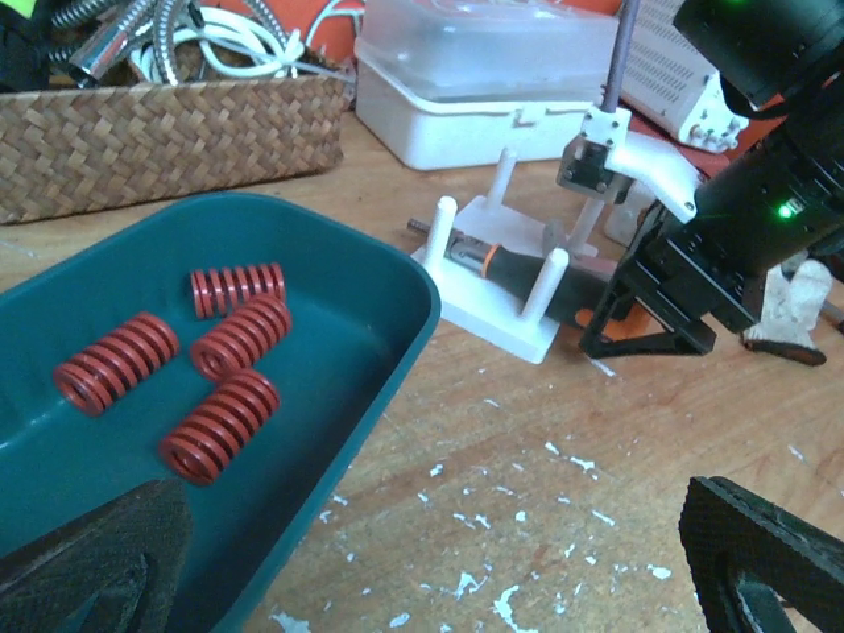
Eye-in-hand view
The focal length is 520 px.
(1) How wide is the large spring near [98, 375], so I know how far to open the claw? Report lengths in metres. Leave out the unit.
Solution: 0.029
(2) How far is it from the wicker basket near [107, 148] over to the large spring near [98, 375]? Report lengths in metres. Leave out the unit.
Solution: 0.178
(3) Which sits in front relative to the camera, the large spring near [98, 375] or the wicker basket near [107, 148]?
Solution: large spring
